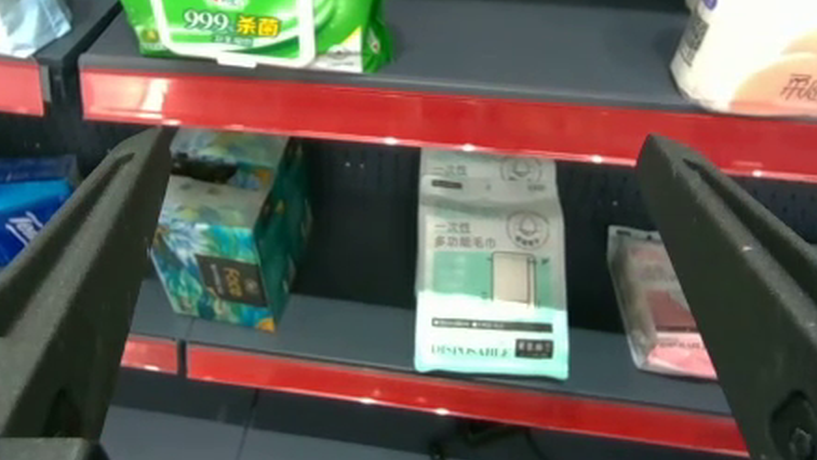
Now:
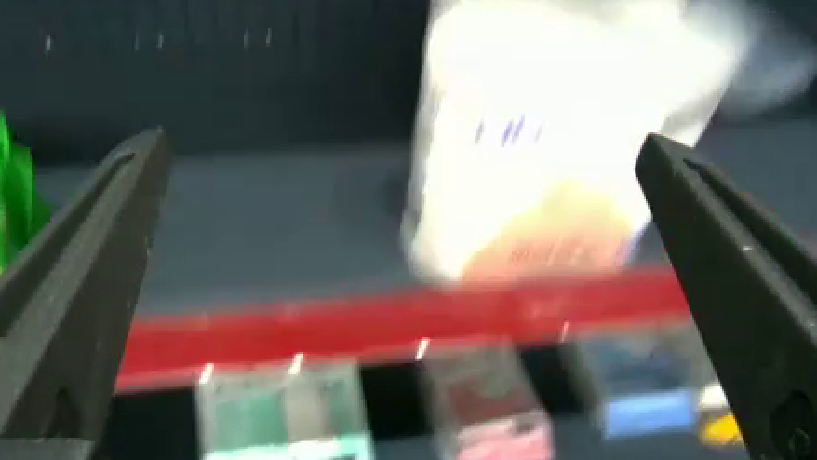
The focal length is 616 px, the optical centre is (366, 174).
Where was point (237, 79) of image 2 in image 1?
out of view
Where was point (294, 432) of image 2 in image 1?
[500, 293]
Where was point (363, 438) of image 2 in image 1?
[560, 313]
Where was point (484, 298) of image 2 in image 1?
[747, 129]
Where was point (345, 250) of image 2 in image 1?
[616, 76]
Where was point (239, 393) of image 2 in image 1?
[456, 247]
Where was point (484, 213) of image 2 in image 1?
[772, 32]
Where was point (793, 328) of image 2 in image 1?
on the gripper
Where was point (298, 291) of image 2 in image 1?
[576, 94]
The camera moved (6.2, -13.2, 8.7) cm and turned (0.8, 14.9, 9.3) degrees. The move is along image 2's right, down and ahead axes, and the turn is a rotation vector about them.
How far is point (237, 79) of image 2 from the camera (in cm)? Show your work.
In image 1: out of view, so can't triangulate
Depth ~ 53.6 cm
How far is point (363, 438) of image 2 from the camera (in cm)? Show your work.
In image 1: (560, 313)
Lens distortion: small
Corrected for the turn = (560, 313) rotated by (-0.8, -14.9, -9.3) degrees = (414, 296)
Parallax in y = 296 - 438 = -142 px
Pixels from centre = 296 - 174 = 122 px
Depth = (focal length * move down - pixels from centre * move ahead) / parallax = (616 * (-13.2) - 122 * 8.7) / (-142) = (-8131.2 - 1061.4) / (-142) = -9192.6 / (-142) = 64.7 cm
